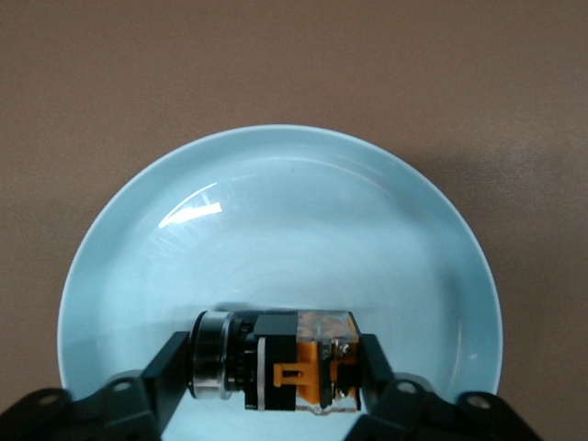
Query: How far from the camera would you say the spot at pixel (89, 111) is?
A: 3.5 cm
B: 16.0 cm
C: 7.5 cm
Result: B
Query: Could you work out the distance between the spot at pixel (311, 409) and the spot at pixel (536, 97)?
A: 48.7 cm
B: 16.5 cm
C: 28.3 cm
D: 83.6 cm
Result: B
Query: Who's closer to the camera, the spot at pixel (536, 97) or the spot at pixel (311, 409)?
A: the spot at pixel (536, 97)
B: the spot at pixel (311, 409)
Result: B
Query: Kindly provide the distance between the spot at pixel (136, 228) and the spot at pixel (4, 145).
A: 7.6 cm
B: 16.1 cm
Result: A
